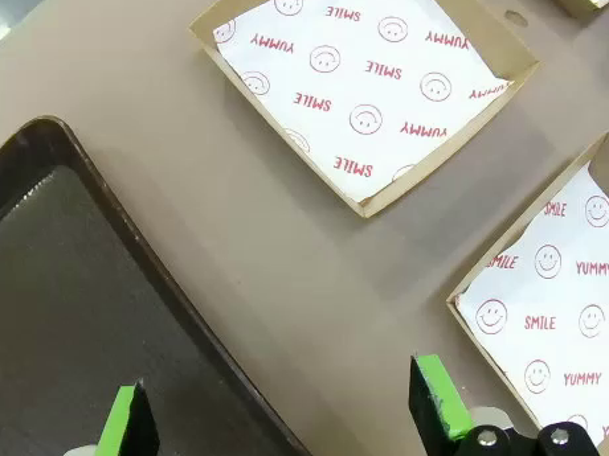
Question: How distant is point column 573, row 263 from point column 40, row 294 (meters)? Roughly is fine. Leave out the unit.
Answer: 0.30

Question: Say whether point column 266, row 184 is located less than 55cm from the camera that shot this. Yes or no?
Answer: Yes.

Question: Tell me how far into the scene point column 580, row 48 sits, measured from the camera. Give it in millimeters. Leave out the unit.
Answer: 255

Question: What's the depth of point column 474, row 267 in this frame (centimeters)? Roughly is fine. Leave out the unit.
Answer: 23

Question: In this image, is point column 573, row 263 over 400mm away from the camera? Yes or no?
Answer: No.

